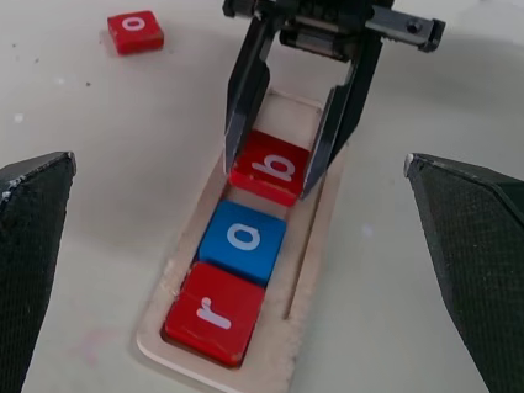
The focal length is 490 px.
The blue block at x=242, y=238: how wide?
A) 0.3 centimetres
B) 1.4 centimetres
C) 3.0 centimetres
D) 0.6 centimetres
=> C)
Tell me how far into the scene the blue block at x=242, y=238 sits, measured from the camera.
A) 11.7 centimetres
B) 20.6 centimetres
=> B)
